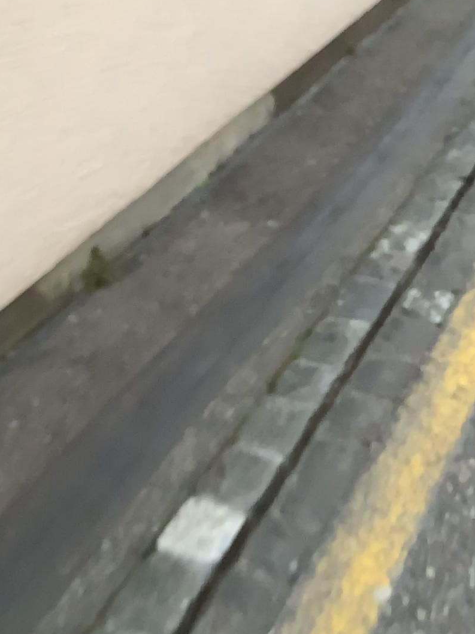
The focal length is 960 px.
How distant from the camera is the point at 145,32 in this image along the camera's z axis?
2.59 metres

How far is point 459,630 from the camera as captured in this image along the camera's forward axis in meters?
1.59

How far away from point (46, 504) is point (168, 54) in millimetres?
1403

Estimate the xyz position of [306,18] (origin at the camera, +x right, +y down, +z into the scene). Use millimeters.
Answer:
(264, -1116, 3547)

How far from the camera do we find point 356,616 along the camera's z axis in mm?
1637

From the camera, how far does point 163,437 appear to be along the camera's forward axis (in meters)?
2.02

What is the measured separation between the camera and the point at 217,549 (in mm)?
1766

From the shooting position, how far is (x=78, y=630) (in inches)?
64.3

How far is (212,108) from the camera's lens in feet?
9.88

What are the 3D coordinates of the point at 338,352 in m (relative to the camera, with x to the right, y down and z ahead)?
(0.23, 0.08, 2.23)

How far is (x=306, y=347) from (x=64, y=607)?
841 millimetres

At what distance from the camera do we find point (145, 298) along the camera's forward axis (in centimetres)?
246

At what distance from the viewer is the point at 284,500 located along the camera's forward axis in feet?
6.23

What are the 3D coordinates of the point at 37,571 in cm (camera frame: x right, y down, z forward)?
(-35, 44, 173)

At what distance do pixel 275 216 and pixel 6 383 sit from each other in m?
0.95

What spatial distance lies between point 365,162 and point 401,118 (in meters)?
0.39
